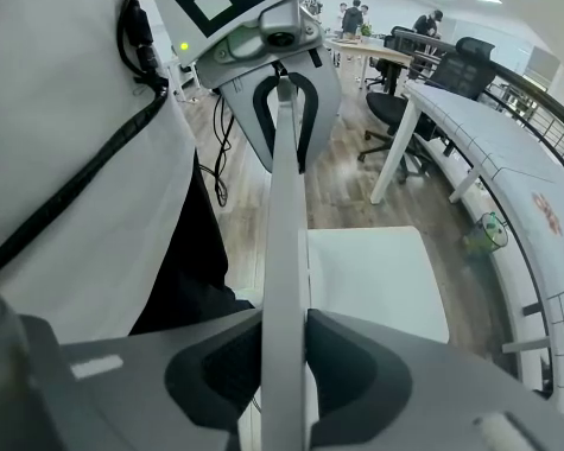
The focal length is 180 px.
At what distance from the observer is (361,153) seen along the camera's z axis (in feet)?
4.314

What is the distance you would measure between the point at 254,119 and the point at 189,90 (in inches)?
169.65

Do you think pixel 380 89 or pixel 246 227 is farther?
pixel 380 89

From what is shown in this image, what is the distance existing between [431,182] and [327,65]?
5.343ft

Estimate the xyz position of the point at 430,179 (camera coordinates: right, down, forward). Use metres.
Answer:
(1.244, -0.389, 1.205)

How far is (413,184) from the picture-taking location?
1191 mm

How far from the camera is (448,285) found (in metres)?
0.786

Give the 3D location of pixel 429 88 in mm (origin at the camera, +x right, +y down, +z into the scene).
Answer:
(602, -576, 493)

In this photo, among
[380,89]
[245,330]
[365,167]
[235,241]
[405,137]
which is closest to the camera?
[245,330]

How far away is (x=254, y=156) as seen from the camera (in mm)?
1510

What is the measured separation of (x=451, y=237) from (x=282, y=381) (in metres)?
1.443

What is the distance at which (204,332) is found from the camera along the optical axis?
65mm

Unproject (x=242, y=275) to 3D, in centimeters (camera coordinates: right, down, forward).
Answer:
(-21.9, 28.0, 96.8)

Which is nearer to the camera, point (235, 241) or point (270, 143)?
point (270, 143)

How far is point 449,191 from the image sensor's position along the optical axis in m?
1.125

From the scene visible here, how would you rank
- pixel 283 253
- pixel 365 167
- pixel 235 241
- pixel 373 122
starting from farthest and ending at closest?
1. pixel 373 122
2. pixel 365 167
3. pixel 235 241
4. pixel 283 253

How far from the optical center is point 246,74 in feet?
0.414

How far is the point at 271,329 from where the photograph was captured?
81mm

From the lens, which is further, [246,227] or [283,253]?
[246,227]

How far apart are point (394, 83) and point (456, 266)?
4.773 ft

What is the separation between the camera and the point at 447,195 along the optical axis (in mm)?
1107

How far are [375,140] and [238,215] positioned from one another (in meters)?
1.464

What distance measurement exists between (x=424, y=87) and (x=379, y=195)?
0.670 meters
